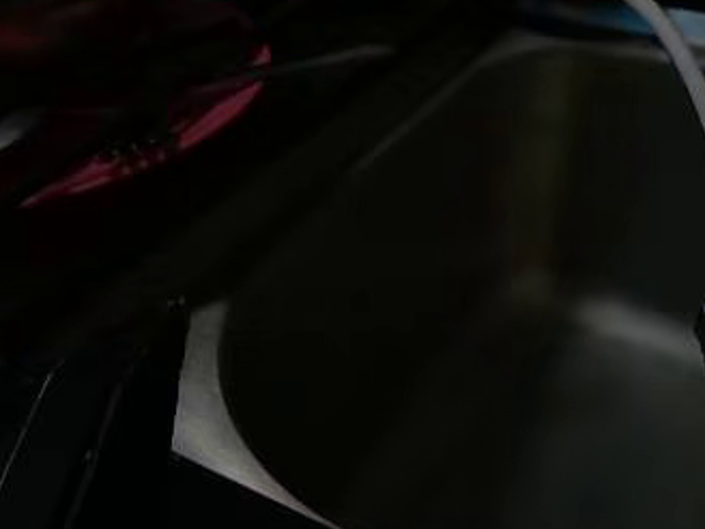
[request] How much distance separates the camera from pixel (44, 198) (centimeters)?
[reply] It's 25.0 centimeters away.
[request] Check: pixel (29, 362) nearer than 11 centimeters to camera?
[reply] No
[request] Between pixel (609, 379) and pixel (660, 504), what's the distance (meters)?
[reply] Somewhere around 0.086 meters.
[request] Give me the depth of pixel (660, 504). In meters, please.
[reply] About 0.468 meters from the camera.
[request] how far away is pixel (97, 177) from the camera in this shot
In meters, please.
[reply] Roughly 0.258 meters.
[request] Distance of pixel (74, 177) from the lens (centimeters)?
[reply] I'd estimate 25.6 centimeters.
